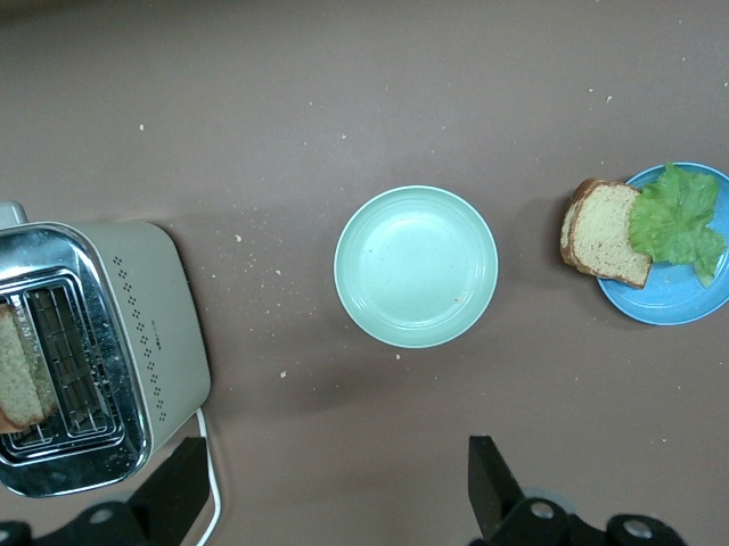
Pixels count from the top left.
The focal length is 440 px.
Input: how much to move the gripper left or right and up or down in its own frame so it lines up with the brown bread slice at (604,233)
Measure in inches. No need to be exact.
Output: Move 11 inches to the right and 3 inches up.
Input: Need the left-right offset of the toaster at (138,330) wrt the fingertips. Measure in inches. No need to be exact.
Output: 8 inches to the left, roughly.
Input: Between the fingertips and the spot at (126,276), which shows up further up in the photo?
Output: The spot at (126,276) is further up in the photo.
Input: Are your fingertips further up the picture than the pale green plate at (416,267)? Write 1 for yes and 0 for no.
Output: 0.
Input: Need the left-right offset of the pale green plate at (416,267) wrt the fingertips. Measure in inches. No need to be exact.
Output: 3 inches to the right, roughly.
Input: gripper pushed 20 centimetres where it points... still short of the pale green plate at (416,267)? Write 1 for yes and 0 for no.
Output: 1
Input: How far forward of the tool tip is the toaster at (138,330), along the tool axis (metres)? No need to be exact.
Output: 0.25 metres.
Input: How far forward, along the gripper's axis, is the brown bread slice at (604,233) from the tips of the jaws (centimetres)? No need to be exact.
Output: Looks like 34 centimetres.
